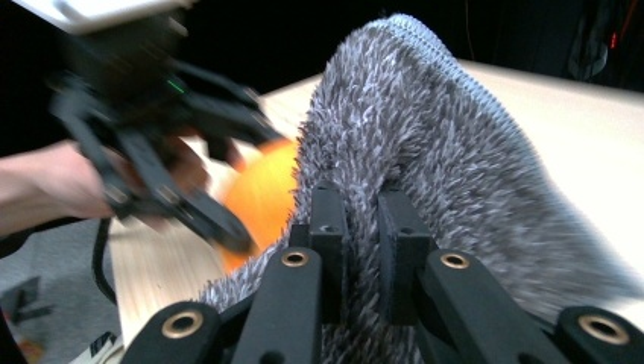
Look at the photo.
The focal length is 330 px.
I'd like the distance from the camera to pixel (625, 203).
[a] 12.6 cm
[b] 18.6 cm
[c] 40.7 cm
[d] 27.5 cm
d
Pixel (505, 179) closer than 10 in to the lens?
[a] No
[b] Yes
b
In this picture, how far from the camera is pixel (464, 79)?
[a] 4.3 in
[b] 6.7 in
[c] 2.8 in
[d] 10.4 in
a
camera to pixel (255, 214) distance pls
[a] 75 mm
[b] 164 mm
b
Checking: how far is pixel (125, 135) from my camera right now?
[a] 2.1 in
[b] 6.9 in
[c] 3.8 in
b
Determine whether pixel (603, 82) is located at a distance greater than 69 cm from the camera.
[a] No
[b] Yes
b
